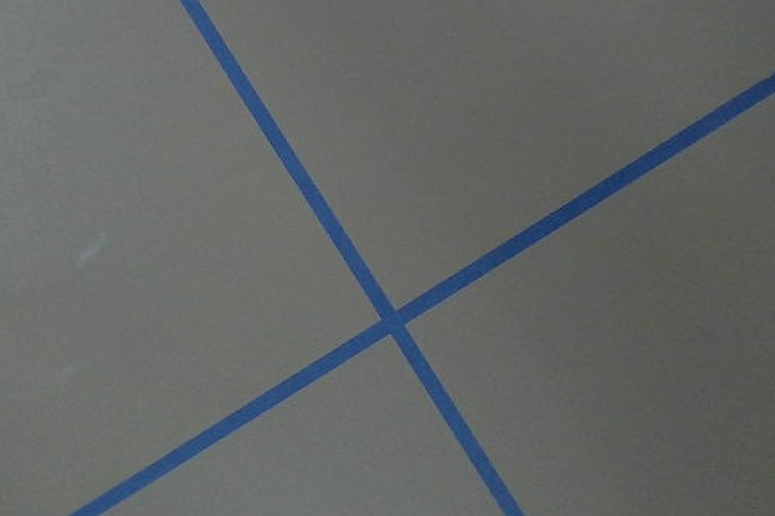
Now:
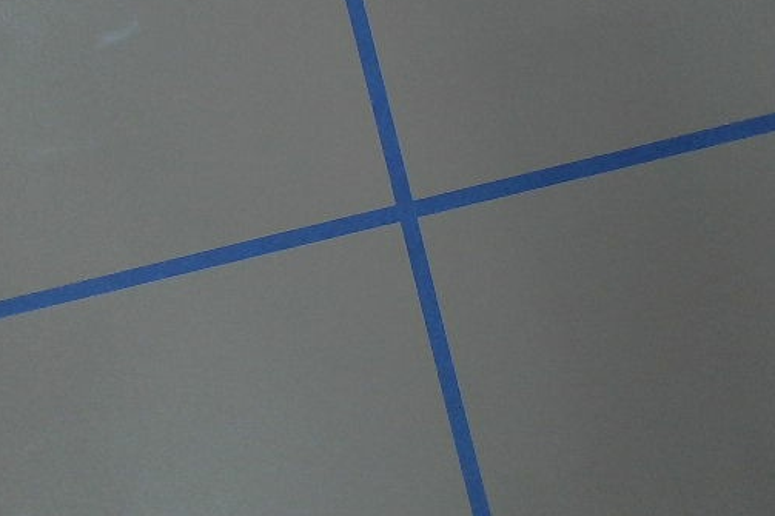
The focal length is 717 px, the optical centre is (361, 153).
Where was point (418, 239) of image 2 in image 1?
[412, 344]
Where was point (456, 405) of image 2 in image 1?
[500, 486]
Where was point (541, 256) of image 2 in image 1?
[529, 323]
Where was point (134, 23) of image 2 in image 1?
[102, 234]
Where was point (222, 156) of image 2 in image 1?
[215, 326]
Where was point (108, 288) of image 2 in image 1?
[156, 477]
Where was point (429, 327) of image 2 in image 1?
[450, 421]
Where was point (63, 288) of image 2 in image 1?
[118, 489]
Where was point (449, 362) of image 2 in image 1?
[479, 448]
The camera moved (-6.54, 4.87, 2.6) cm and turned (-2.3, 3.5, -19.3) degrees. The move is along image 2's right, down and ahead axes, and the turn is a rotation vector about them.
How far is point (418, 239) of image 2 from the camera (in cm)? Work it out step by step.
Match in image 1: (412, 344)
Lens distortion: small
Without the rotation = (412, 344) rotated by (2.3, -3.5, 19.3) degrees = (308, 313)
Shift in x = 308 - 418 = -110 px
Pixels from centre = 308 - 361 = -53 px
Depth = (focal length * move right - pixels from centre * move ahead) / shift = (717 * (-6.54) - (-53) * 2.6) / (-110) = (-4689.18 - (-137.8)) / (-110) = -4551.38 / (-110) = 41.4 cm
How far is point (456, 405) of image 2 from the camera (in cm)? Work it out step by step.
Match in image 1: (500, 486)
Lens distortion: small
Without the rotation = (500, 486) rotated by (2.3, -3.5, 19.3) degrees = (344, 470)
Shift in x = 344 - 456 = -112 px
Pixels from centre = 344 - 361 = -17 px
Depth = (focal length * move right - pixels from centre * move ahead) / shift = (717 * (-6.54) - (-17) * 2.6) / (-112) = (-4689.18 - (-44.2)) / (-112) = -4644.98 / (-112) = 41.5 cm
